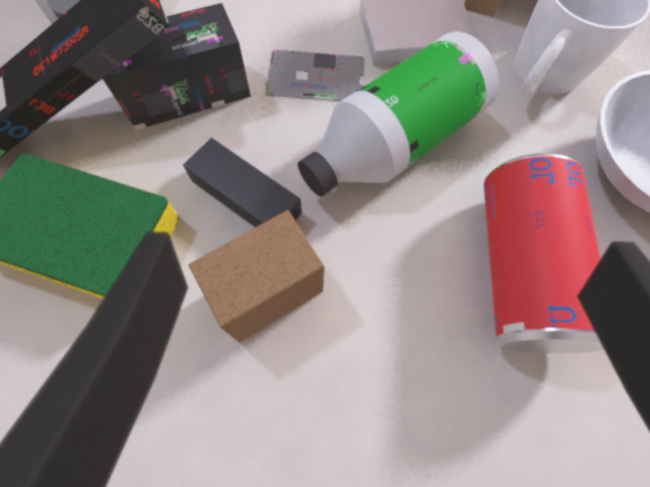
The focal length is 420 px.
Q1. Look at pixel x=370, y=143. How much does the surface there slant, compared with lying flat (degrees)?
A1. 45

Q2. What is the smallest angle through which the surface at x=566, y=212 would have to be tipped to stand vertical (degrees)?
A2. 88

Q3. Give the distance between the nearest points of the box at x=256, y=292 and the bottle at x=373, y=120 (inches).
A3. 1.3

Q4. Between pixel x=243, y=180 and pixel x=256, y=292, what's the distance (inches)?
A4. 3.9

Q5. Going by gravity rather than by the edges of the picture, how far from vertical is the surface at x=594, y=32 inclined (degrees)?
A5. 0

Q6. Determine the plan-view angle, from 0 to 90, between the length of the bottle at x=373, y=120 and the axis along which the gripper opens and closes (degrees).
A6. 41

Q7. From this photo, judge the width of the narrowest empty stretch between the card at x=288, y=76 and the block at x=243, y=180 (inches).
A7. 2.8

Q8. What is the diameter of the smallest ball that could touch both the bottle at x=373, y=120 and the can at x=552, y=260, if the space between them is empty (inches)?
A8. 1.7

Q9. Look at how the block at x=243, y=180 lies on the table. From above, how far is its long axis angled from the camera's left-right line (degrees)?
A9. 37

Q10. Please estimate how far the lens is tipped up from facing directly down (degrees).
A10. 21

